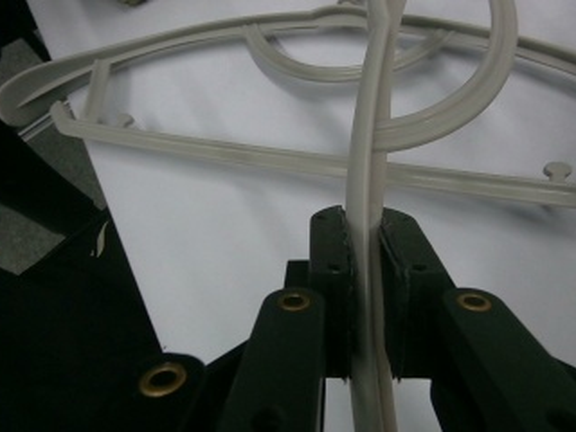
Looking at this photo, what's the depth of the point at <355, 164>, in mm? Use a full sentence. From the lens, the point at <355, 164> is about 86 millimetres away.
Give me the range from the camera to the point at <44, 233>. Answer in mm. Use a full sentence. The point at <44, 233> is at a depth of 1174 millimetres.
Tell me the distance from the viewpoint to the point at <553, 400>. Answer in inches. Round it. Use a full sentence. The point at <553, 400> is at a depth of 2 inches.
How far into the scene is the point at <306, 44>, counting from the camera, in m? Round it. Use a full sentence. Looking through the camera, the point at <306, 44> is about 0.23 metres away.
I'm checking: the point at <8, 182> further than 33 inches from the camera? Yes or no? no
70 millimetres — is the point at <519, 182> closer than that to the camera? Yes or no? no
